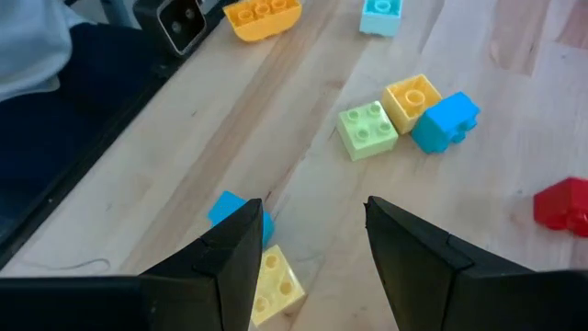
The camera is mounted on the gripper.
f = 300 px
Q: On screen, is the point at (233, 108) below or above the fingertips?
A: In the camera image, the point at (233, 108) is above the fingertips.
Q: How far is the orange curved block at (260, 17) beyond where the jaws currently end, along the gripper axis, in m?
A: Around 0.193 m to go.
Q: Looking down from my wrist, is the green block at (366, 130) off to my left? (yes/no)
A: No.
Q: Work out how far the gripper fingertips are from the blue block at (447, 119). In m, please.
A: approx 0.131 m
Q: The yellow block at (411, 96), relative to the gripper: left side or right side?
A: Right.
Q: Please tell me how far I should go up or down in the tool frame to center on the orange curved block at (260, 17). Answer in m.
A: Shift 0.084 m up.
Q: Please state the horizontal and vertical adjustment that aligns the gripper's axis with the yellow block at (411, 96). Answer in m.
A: Go 0.075 m right and 0.026 m up.
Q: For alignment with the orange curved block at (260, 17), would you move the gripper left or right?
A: Left, judging by the image.
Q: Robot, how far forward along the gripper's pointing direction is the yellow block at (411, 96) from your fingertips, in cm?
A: Looks like 12.4 cm.
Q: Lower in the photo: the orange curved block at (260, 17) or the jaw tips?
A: In the photo, the jaw tips appear lower than the orange curved block at (260, 17).
